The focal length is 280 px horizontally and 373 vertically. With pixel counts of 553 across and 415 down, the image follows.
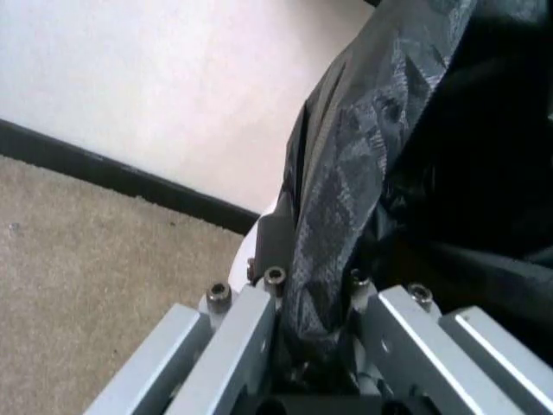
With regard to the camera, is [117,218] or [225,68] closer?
[225,68]

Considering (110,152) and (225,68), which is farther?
(110,152)

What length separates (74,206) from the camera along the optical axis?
1.634ft

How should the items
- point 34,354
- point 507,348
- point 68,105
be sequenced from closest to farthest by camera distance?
point 507,348, point 34,354, point 68,105

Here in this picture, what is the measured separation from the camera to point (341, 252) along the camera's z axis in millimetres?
86

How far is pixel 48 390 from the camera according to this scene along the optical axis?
1.117 feet

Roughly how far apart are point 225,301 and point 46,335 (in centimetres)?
41.8

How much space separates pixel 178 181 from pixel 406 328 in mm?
546

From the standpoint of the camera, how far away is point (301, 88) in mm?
487

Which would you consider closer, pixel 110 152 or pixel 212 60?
pixel 212 60

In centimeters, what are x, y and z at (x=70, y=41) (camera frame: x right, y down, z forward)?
(-32.0, -19.4, 43.0)

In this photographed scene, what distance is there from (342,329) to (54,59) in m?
0.553

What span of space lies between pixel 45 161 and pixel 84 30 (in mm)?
211

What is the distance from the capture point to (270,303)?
8.6cm

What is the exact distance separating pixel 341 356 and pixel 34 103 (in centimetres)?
60.1

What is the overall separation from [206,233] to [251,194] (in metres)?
0.114

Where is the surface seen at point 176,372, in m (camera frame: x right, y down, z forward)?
(-0.025, 0.031, 0.070)

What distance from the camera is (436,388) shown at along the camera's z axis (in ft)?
0.209

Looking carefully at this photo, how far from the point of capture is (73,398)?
0.345m

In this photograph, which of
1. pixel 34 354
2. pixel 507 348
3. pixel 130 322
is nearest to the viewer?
pixel 507 348

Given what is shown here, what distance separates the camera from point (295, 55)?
460 millimetres

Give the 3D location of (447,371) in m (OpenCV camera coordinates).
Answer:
(0.038, 0.027, 0.062)

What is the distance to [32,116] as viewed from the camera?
0.482m
